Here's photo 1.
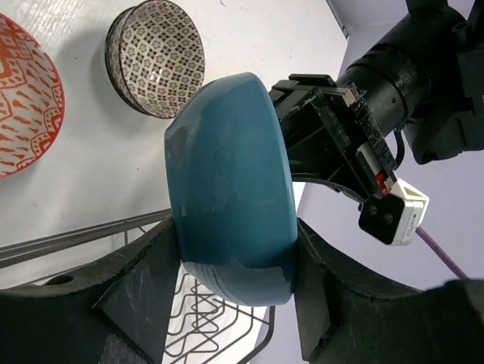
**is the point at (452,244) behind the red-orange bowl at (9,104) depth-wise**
Yes.

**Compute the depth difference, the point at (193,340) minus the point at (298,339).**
-0.118 m.

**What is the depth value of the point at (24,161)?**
0.240 m.

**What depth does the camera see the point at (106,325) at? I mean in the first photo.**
0.073 m.

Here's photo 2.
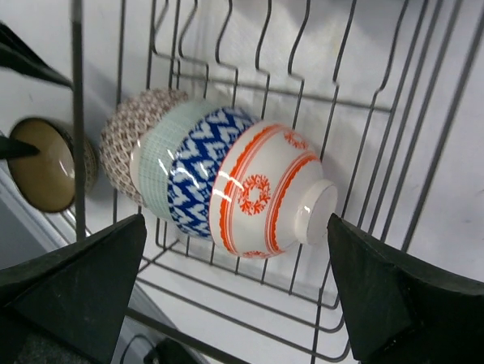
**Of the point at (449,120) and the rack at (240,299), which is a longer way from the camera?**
The rack at (240,299).

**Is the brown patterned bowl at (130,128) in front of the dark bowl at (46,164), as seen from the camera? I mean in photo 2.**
Yes.

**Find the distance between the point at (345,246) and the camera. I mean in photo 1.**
0.656 m.

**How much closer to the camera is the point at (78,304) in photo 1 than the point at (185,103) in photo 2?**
0.190 m.

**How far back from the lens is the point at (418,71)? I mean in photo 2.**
0.255 m.

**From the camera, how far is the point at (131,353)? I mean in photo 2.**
0.458 m.

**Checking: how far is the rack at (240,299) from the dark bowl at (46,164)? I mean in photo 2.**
0.295 m.

